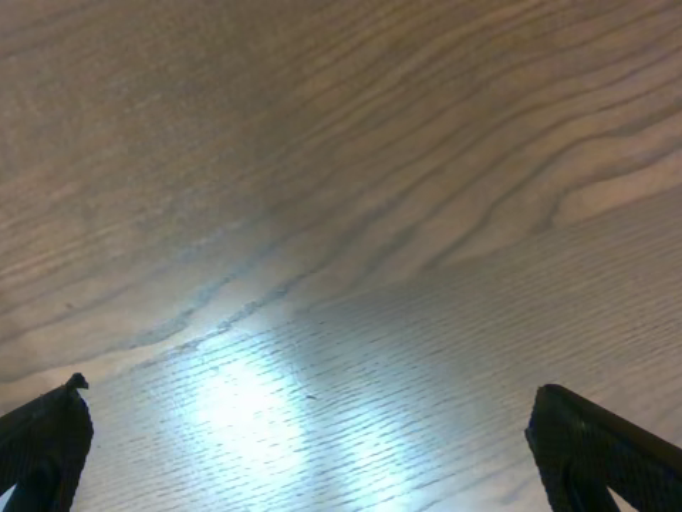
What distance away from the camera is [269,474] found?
30.6 cm

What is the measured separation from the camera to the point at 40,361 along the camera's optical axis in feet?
0.904

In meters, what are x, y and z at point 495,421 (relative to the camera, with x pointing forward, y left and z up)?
(0.307, -0.099, -0.108)

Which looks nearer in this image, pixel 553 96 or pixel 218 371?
pixel 553 96

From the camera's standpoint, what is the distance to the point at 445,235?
0.894 feet

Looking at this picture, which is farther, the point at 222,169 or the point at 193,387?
the point at 193,387

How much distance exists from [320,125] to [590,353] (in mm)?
217

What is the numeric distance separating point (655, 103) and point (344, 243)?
18.5 cm

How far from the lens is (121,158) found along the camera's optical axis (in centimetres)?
24.9

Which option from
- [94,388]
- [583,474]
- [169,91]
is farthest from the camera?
[94,388]

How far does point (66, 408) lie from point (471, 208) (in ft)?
0.758

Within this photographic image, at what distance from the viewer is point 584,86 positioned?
0.257m

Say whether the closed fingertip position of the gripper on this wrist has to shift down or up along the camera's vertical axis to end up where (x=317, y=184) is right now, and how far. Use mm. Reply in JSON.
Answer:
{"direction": "up", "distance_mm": 75}

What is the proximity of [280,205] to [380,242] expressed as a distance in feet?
0.201

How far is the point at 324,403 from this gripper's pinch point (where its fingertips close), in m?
0.210

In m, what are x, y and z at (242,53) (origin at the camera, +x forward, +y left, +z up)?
(0.240, 0.053, 0.108)

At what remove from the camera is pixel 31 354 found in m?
0.274

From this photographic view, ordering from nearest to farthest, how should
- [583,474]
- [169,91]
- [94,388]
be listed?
[583,474] < [169,91] < [94,388]

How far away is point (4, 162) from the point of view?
24.4cm

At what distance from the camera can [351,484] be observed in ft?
1.026

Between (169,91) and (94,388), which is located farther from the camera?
(94,388)

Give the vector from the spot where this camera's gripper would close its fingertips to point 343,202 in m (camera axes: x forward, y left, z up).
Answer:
(0.169, -0.008, 0.065)

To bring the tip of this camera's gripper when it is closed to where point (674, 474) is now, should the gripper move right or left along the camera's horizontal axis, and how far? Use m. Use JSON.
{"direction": "right", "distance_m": 0.052}

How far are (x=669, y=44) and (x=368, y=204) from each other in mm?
178

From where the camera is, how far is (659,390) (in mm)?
309

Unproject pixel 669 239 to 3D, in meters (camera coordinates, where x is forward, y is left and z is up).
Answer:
(0.283, -0.191, 0.010)

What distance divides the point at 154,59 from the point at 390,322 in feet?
0.655
